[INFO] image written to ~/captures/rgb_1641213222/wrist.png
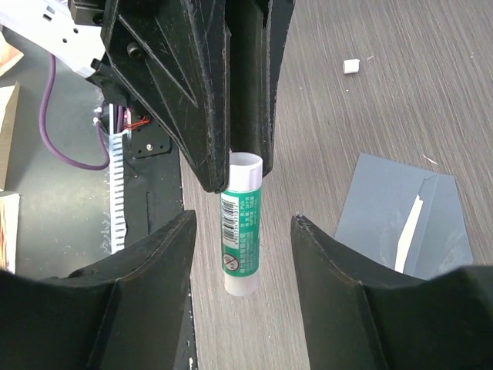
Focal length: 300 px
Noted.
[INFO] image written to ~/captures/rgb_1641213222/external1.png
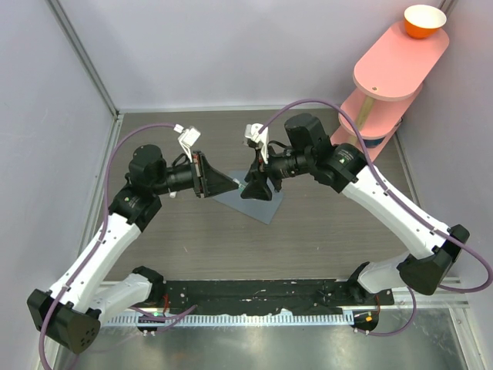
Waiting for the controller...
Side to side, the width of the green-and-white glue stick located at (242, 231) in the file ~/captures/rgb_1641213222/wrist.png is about two centimetres.
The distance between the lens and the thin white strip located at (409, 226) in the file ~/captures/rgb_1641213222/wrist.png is forty-one centimetres.
